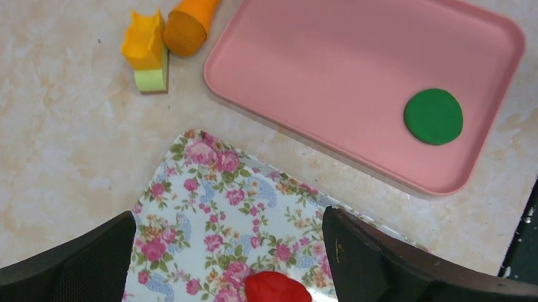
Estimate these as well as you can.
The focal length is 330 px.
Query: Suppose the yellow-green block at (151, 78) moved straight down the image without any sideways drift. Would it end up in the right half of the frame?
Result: no
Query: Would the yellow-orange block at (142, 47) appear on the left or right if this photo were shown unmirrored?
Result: left
